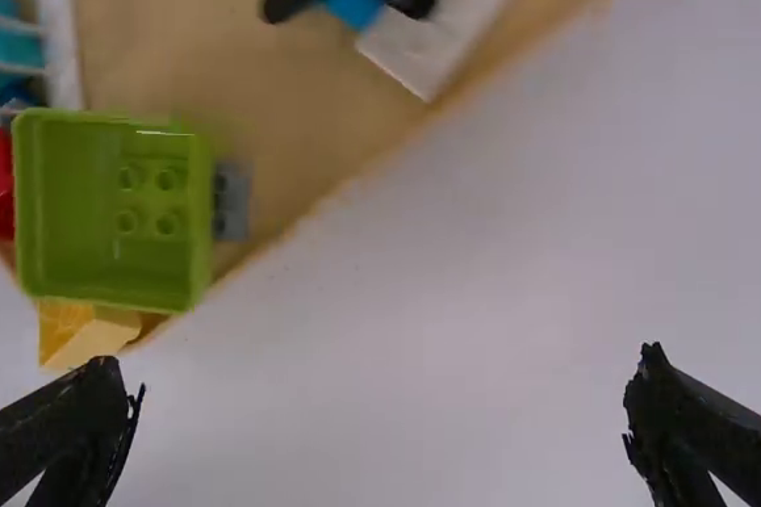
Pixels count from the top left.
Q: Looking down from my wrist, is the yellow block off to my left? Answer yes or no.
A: yes
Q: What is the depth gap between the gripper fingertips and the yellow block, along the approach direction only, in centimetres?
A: 7.7 cm
